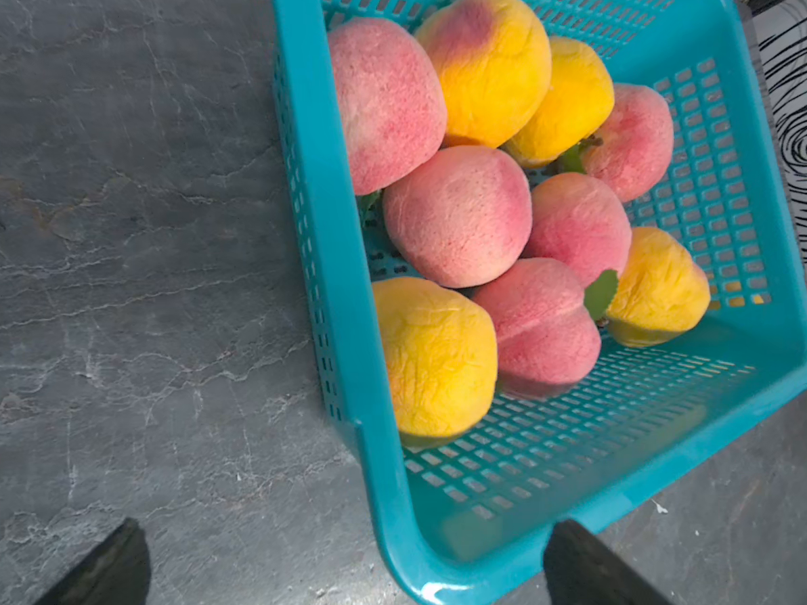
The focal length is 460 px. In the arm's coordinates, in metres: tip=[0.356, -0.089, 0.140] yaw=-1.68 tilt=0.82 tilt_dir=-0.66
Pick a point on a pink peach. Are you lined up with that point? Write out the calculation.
Pink peach: at (455, 207)
Where the gripper would land if lowered straight down: (205, 455)
Offset right in the image ~ 0.097 m
Offset up in the image ~ 0.108 m
Image right, in the arm's axes = (cos(yaw), sin(yaw)) = (cos(-1.68), sin(-1.68)) = (-0.109, -0.994)
Image up, in the arm's axes = (-sin(yaw), cos(yaw)) = (0.994, -0.109)
Move = offset right * image right + offset up * image up = 0.097 * (-0.109, -0.994) + 0.108 * (0.994, -0.109) = (0.097, -0.108) m
New position = tip + move = (0.356, -0.089) + (0.097, -0.108) = (0.453, -0.197) m
Length of the move = sqrt(0.097**2 + (-0.108)**2) = 0.145 m
Lined up (within 0.02 m)? 0.145 >= 0.02, so no
